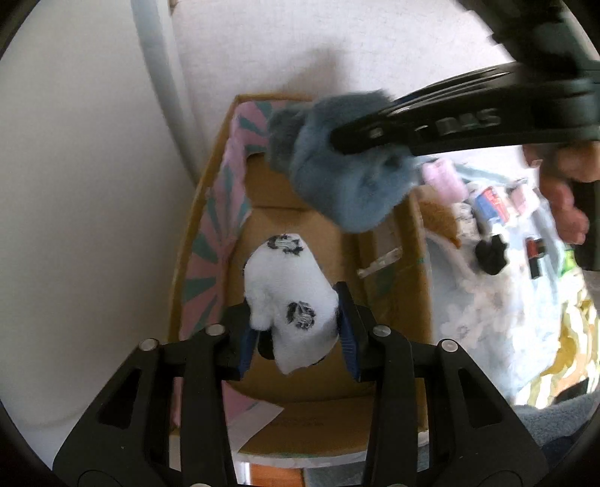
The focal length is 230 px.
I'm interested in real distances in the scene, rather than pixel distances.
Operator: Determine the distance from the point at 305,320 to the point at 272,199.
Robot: 8.2in
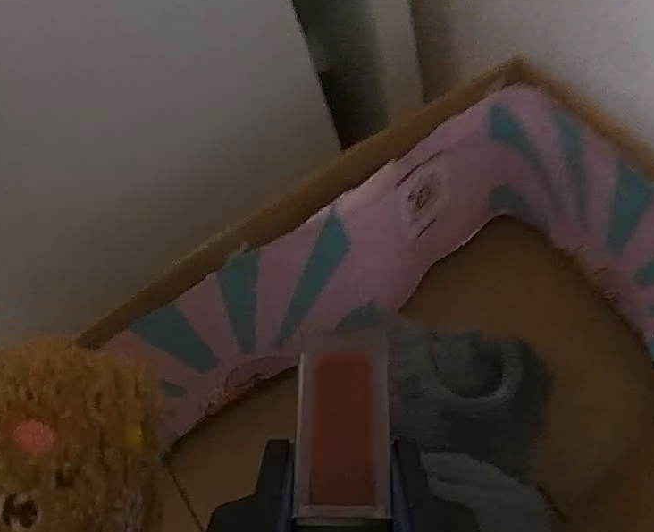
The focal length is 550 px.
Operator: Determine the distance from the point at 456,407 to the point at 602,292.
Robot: 3.9in
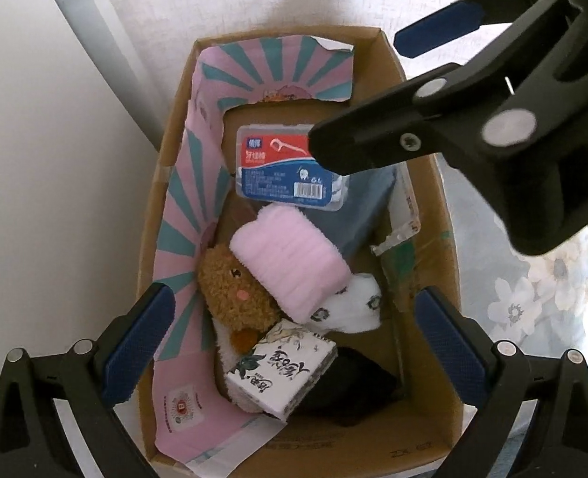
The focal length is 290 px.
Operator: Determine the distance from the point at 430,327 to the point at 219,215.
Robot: 8.2in
